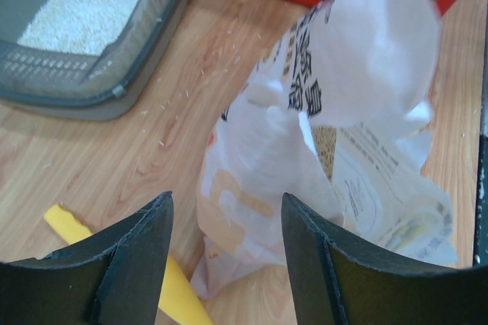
how far ahead of the gripper tips is the litter box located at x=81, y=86 along its axis
=> roughly 0.19 meters
What's the horizontal offset of the yellow scoop from the tool tip in this view?
=> 0.04 meters to the left
Is the litter box on the gripper's right or left side?
=> left
